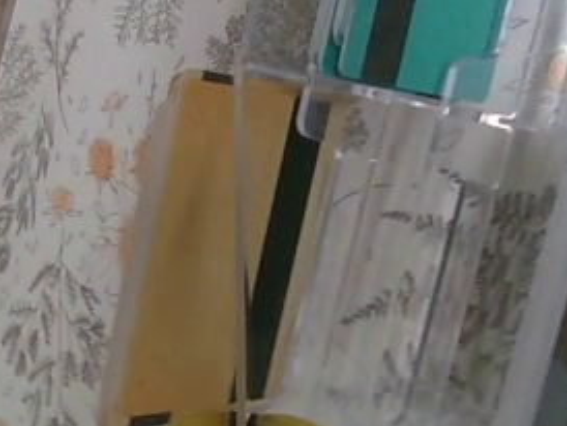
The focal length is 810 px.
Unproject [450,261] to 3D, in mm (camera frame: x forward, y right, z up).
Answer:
(277, 55, -16)

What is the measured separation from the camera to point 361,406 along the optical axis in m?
0.300

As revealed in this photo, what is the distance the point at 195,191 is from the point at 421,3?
0.232ft

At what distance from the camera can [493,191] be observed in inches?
10.51

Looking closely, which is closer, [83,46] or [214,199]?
[214,199]

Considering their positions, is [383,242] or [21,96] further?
[21,96]

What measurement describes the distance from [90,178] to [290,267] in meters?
0.205

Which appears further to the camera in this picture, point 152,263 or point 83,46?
point 83,46

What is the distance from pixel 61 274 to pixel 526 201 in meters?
0.245

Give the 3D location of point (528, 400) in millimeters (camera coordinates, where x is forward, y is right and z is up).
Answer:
(204, 59, -45)

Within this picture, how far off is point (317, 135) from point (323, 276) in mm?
116

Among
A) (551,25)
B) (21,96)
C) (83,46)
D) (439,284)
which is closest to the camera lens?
(551,25)

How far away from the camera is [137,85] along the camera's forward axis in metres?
0.372

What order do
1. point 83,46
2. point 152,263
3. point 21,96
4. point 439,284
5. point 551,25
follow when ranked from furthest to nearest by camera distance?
point 21,96, point 83,46, point 439,284, point 551,25, point 152,263

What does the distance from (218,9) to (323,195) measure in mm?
155

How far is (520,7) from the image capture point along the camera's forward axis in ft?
0.851

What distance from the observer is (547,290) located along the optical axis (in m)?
0.201

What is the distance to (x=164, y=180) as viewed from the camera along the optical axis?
190mm

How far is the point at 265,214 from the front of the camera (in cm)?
20.8

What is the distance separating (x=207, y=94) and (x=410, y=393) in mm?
147

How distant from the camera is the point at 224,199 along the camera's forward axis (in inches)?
7.82

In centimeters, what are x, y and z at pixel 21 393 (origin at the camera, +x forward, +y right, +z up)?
(43.3, -14.2, -9.8)

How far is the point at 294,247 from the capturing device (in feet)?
0.708
